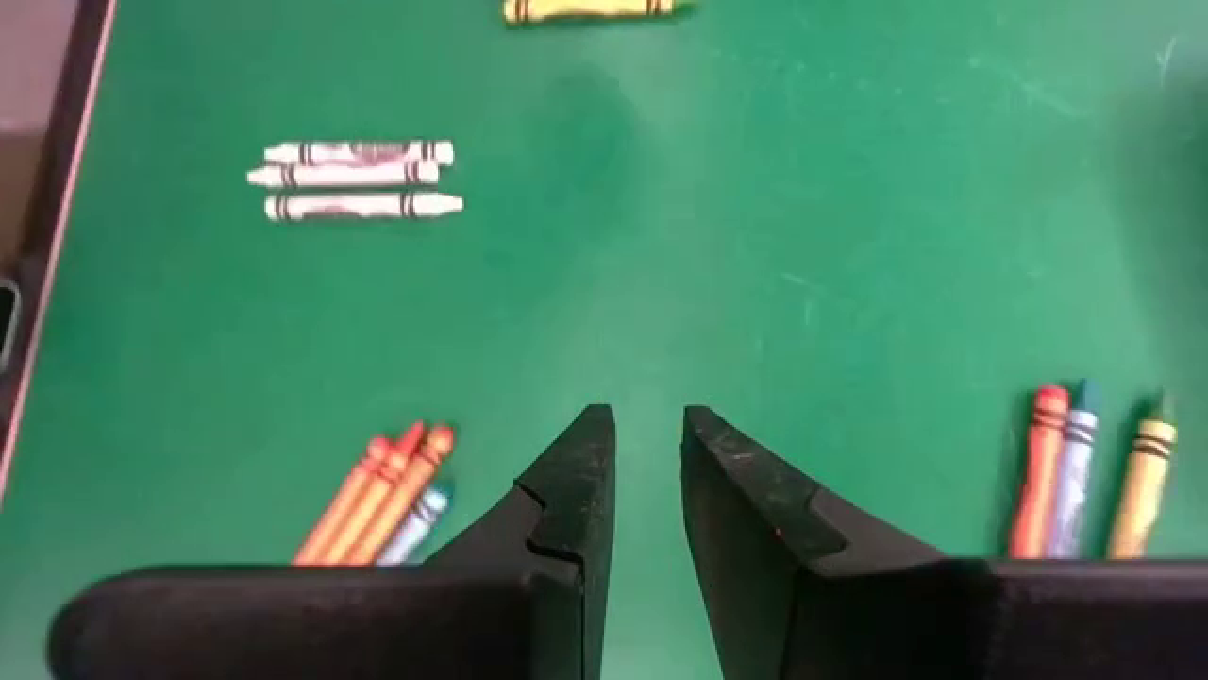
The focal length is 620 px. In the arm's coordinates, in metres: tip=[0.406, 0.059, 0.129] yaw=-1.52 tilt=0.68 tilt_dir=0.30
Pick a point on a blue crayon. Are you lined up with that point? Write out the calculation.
Blue crayon: pixel (1080, 424)
Where the gripper would land if it went straight down: (696, 480)
Gap right in the picture ≈ 0.130 m
Gap up in the picture ≈ 0.016 m
Picture right, in the arm's axes = (cos(yaw), sin(yaw)) = (cos(-1.52), sin(-1.52)) = (0.051, -0.999)
Picture up, in the arm's axes = (-sin(yaw), cos(yaw)) = (0.999, 0.051)
Move = gap right × picture right + gap up × picture up = 0.130 × (0.051, -0.999) + 0.016 × (0.999, 0.051) = (0.023, -0.129) m
Goal = tip + move = (0.406, 0.059) + (0.023, -0.129) = (0.429, -0.070) m
Length of the move = √(0.023² + (-0.129)²) = 0.131 m
Lined up (within 0.02 m)? 0.131 ≥ 0.02, so no
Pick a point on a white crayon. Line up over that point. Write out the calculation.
White crayon: pixel (370, 206)
Where the gripper would land if it went straight down: (696, 480)
Gap right in the picture ≈ -0.136 m
Gap up in the picture ≈ 0.117 m
Picture right, in the arm's axes = (cos(yaw), sin(yaw)) = (cos(-1.52), sin(-1.52)) = (0.051, -0.999)
Picture up, in the arm's axes = (-sin(yaw), cos(yaw)) = (0.999, 0.051)
Move = gap right × picture right + gap up × picture up = -0.136 × (0.051, -0.999) + 0.117 × (0.999, 0.051) = (0.110, 0.142) m
Goal = tip + move = (0.406, 0.059) + (0.110, 0.142) = (0.516, 0.201) m
Length of the move = √(0.110² + 0.142²) = 0.180 m
Lined up to begin with (within 0.02 m)? 0.180 ≥ 0.02, so no
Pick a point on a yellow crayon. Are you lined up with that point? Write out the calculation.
Yellow crayon: pixel (1156, 433)
Where the gripper would land if it went straight down: (696, 480)
Gap right in the picture ≈ 0.153 m
Gap up in the picture ≈ 0.013 m
Picture right, in the arm's axes = (cos(yaw), sin(yaw)) = (cos(-1.52), sin(-1.52)) = (0.051, -0.999)
Picture up, in the arm's axes = (-sin(yaw), cos(yaw)) = (0.999, 0.051)
Move = gap right × picture right + gap up × picture up = 0.153 × (0.051, -0.999) + 0.013 × (0.999, 0.051) = (0.021, -0.152) m
Goal = tip + move = (0.406, 0.059) + (0.021, -0.152) = (0.427, -0.093) m
Length of the move = √(0.021² + (-0.152)²) = 0.153 m
Lined up (within 0.02 m)? 0.153 ≥ 0.02, so no
